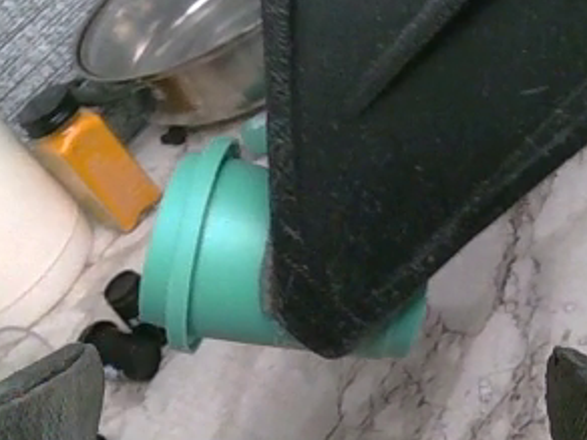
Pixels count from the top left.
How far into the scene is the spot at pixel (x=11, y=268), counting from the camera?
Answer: Approximately 53.1 cm.
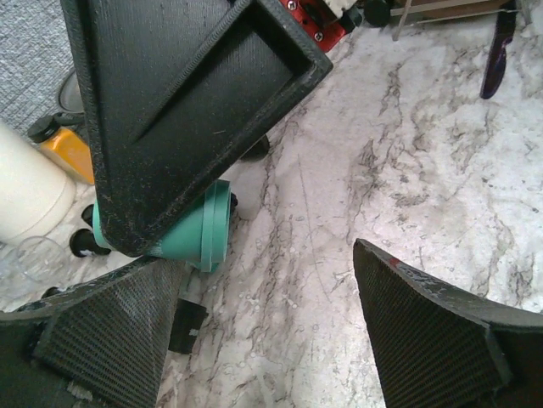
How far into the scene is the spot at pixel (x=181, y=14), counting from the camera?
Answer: Approximately 8.1 cm.
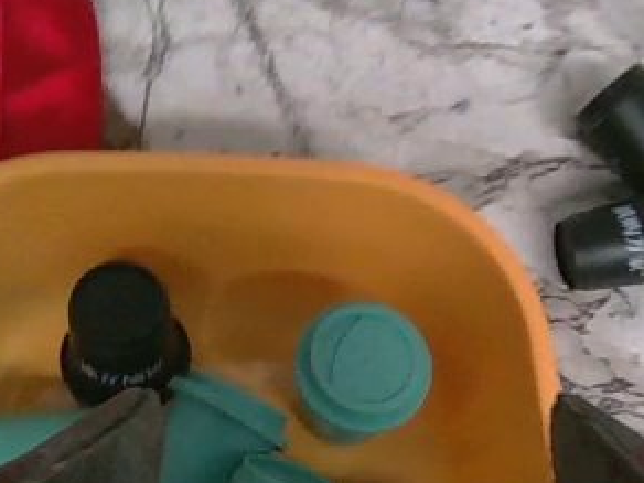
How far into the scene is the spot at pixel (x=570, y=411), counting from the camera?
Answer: Approximately 13.5 cm.
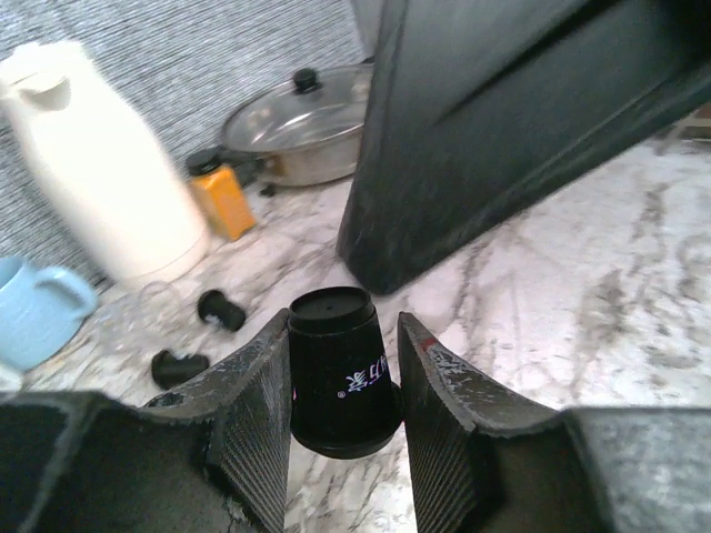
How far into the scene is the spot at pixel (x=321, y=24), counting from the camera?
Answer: Approximately 76.3 cm.
